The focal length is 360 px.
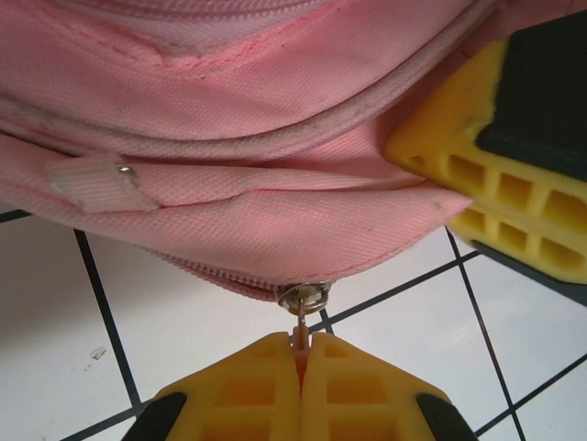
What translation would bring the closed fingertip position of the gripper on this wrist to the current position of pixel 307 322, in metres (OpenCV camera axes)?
(0.007, 0.019, 0.100)

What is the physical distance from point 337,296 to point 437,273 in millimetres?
70

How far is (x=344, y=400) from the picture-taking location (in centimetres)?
7.2

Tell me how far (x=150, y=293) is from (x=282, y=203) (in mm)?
119

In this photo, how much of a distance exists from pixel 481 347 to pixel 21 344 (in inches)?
9.80

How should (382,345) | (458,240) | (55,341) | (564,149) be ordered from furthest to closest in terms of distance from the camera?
1. (458,240)
2. (382,345)
3. (55,341)
4. (564,149)

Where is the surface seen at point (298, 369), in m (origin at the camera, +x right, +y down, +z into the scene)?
(0.001, 0.030, 0.074)

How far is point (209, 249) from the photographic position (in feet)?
0.250

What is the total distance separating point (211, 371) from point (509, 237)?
0.085 m

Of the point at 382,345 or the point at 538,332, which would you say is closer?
the point at 382,345

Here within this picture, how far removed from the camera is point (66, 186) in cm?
6.7

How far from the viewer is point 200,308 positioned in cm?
17.7

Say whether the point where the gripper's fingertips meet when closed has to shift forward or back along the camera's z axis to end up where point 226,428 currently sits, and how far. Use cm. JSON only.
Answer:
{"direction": "back", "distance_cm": 3.4}

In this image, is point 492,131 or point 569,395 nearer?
point 492,131

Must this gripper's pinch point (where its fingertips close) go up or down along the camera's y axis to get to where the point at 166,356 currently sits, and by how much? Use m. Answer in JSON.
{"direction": "down", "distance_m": 0.028}

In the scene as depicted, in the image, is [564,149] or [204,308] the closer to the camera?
[564,149]

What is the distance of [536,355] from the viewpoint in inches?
9.53

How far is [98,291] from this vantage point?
164 millimetres

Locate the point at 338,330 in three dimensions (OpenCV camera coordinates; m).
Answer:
(0.026, 0.059, 0.199)

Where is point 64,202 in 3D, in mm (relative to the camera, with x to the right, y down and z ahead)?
(-44, -4, 70)

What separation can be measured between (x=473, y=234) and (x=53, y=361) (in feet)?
0.570

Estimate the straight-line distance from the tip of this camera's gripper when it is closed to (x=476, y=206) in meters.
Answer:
0.062

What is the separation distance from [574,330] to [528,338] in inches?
1.76

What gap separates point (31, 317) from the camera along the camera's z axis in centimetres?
15.5

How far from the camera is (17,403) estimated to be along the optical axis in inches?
5.88

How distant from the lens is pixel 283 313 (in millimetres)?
190

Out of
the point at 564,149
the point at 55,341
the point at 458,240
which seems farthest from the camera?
the point at 458,240
